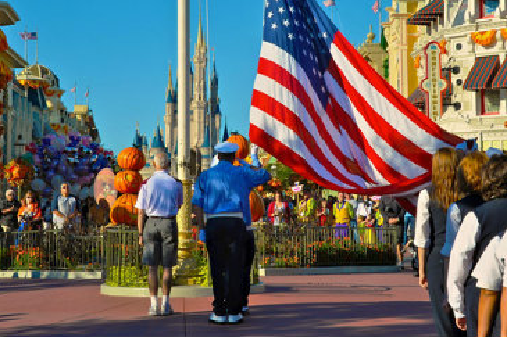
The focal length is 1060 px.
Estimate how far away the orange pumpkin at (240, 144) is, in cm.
1418.0
